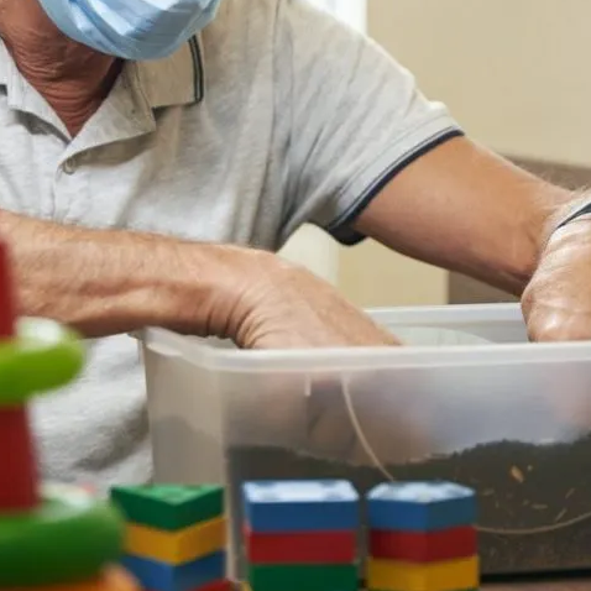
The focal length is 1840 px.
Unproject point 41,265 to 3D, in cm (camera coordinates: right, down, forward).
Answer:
(-18, -2, 128)

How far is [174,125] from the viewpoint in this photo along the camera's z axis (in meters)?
1.64

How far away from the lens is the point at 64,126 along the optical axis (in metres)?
1.58

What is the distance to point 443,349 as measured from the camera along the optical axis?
1.04m

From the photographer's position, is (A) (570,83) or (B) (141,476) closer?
(B) (141,476)

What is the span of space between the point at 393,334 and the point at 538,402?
21 centimetres

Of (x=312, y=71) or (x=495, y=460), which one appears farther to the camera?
(x=312, y=71)

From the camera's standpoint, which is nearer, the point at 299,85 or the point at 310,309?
the point at 310,309

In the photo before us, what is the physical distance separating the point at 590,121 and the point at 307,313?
3.12 ft

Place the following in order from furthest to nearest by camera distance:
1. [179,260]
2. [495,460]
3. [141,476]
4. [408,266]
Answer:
[408,266]
[141,476]
[179,260]
[495,460]

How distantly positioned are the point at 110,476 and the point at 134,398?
0.22 feet

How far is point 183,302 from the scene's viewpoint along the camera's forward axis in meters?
1.25

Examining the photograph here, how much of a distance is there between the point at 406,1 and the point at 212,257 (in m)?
1.28

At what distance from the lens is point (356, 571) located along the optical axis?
911mm

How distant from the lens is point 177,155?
5.36 feet

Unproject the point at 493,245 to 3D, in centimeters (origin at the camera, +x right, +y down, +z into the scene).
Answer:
(18, -4, 164)

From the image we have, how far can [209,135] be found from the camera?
166cm

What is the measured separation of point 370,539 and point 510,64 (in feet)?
4.70

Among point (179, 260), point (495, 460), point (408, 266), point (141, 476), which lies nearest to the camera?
point (495, 460)

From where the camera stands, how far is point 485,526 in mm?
1055

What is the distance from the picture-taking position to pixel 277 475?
3.34ft

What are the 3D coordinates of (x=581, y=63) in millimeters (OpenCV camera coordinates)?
(322, -261, 2075)

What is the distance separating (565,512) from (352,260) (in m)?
1.57
